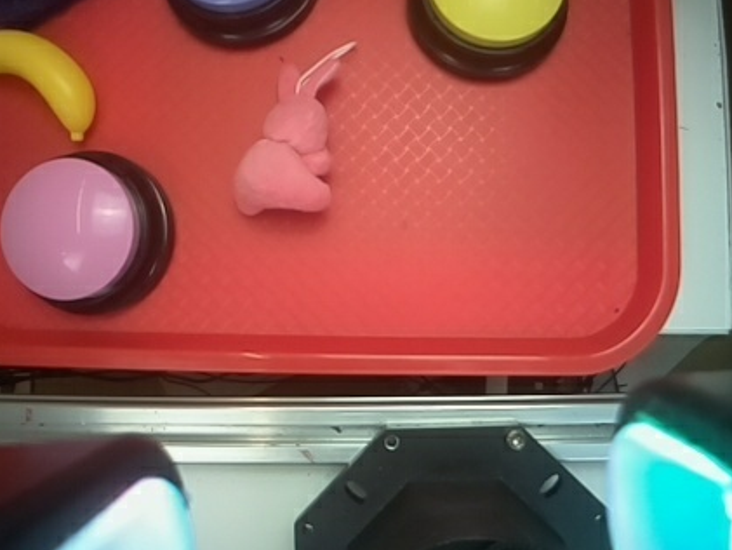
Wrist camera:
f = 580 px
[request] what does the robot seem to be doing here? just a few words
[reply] reaching toward items on a tray
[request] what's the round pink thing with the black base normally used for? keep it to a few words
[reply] pressing it like a button
[request] Is point (265, 148) less than 50 cm from the camera? Write 1 for yes and 0 for no.
[reply] 1
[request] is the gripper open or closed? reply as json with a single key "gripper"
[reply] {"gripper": "open"}
